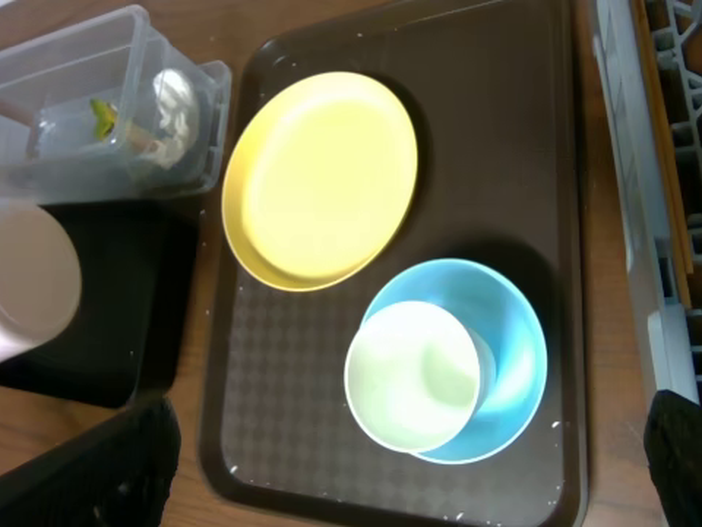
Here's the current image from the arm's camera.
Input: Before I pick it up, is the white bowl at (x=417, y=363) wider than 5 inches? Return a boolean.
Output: False
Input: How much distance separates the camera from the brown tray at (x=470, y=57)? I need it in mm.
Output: It's roughly 368 millimeters from the lens.
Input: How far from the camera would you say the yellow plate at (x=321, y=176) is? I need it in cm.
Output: 40.1 centimeters from the camera.
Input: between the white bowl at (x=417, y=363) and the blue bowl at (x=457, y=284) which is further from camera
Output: It's the blue bowl.
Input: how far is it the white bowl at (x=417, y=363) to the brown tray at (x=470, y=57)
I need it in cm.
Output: My estimate is 24.7 centimeters.
